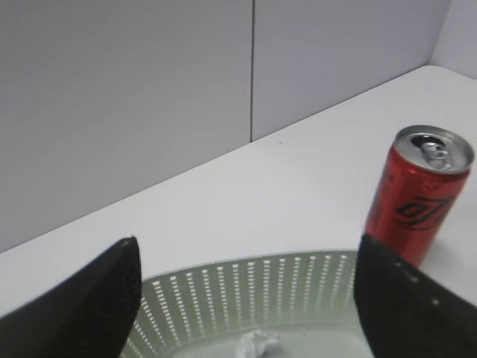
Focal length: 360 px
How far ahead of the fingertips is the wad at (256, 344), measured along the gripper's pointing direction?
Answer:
About 126 mm.
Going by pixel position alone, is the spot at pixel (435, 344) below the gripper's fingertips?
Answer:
Yes.
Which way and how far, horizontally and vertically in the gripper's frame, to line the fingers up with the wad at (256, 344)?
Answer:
10 mm to the right, 162 mm down.
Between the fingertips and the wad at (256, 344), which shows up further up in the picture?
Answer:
The fingertips.
